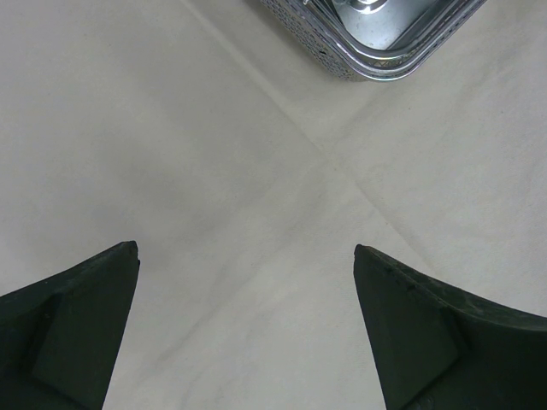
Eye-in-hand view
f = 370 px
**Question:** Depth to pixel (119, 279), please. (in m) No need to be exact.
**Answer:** 0.13 m

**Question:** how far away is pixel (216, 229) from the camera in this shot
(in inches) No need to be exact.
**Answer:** 11 in

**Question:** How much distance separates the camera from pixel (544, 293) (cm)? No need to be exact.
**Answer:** 29 cm

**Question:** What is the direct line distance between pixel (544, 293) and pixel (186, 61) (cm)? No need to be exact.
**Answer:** 32 cm

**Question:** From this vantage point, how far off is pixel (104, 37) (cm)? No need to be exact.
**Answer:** 25 cm

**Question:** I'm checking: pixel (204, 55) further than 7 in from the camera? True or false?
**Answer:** true

